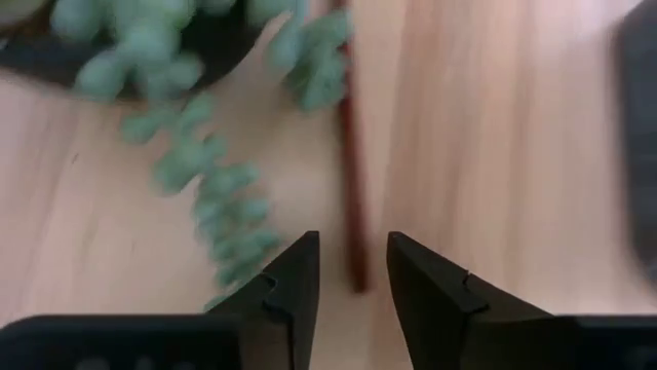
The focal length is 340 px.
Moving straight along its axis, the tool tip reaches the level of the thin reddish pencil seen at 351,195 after 16 mm.
